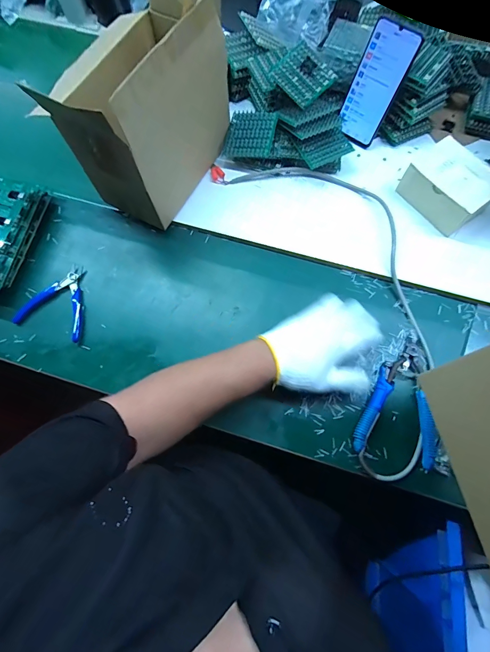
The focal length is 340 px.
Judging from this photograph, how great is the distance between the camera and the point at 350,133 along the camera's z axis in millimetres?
611

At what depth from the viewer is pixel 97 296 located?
1.837 ft

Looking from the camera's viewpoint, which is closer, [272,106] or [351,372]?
[351,372]

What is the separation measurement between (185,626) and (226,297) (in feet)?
1.365

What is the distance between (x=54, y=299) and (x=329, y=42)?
24.39 inches

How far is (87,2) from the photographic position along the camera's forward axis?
2.415 ft

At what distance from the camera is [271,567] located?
28.6cm

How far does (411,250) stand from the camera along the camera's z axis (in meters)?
0.594

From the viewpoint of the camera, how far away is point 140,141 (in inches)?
16.61

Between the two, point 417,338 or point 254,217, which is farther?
point 254,217

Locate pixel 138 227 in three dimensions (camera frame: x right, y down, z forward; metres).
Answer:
(-0.184, -0.170, 0.592)

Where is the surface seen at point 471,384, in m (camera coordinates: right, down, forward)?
(0.218, 0.056, 0.333)

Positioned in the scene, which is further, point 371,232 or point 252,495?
point 371,232

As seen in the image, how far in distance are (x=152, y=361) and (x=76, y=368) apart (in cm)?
11.4

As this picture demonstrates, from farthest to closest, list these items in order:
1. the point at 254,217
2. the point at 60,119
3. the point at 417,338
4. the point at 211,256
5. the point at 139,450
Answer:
the point at 254,217
the point at 211,256
the point at 417,338
the point at 60,119
the point at 139,450

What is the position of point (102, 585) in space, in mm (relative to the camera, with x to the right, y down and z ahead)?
(-85, 154, 204)

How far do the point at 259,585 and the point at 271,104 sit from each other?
67.4 centimetres

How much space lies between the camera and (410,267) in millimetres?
602

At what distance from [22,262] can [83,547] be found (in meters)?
0.488

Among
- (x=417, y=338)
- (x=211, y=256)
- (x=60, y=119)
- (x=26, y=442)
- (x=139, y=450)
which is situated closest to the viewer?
(x=26, y=442)

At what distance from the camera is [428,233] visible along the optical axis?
576mm

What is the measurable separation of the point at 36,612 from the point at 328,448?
382 millimetres

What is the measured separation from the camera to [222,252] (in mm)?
574
